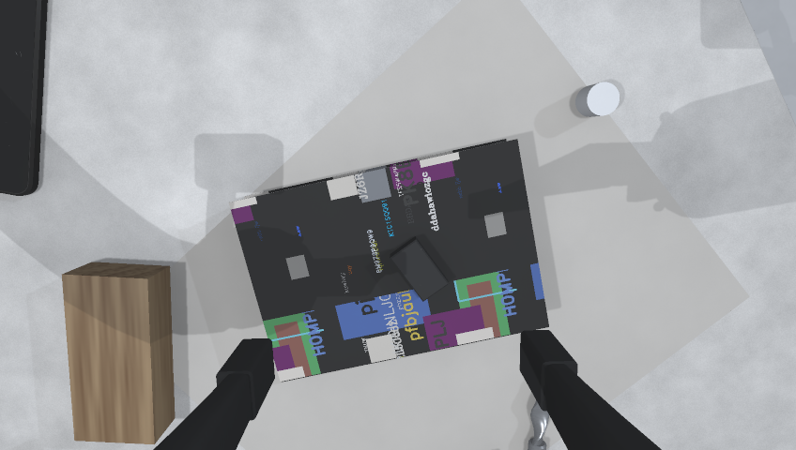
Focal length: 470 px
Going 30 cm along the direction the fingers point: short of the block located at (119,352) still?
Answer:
No.
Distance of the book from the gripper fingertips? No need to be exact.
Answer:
16 cm.
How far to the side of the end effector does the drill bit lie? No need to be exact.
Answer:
Right: 10 cm.
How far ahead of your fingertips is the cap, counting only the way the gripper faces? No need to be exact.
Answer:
16 cm.
